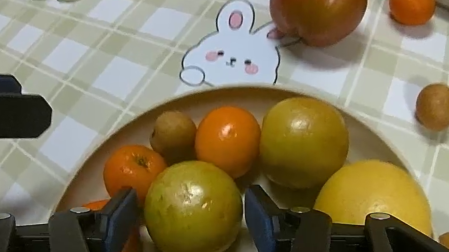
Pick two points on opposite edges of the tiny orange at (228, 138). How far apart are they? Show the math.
Physical size ≈ 3.4 cm
Endpoints: (199, 122), (258, 154)
Apparent size = √((258 − 199)² + (154 − 122)²) = 67 px
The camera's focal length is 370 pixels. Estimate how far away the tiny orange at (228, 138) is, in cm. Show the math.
Depth = focal length × physical size ÷ apparent size = 370 × 3.4 ÷ 67 = 18.8 cm
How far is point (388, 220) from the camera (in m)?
0.085
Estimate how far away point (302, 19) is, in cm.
22.4
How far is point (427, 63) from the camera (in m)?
0.222
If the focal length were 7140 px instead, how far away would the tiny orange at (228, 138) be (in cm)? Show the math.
Depth = focal length × physical size ÷ apparent size = 7140 × 3.4 ÷ 67 = 362.3 cm
